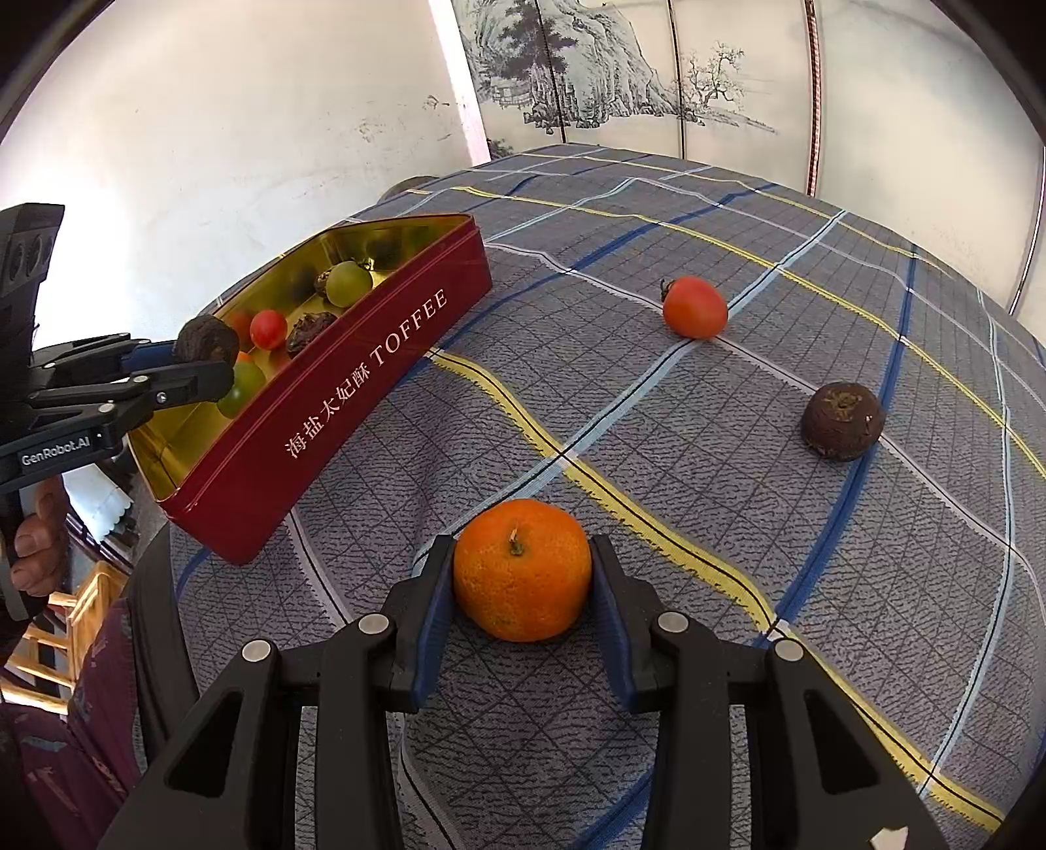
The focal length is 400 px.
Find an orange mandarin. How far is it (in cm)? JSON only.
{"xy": [521, 569], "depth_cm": 9.7}
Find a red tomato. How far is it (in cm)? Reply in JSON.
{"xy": [694, 305], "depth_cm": 17.2}
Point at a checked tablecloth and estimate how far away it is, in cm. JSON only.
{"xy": [719, 458], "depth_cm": 14.2}
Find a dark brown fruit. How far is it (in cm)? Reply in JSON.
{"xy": [841, 420], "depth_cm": 11.9}
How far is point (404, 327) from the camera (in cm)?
19.6
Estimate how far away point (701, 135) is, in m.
0.750
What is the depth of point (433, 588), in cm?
9.3
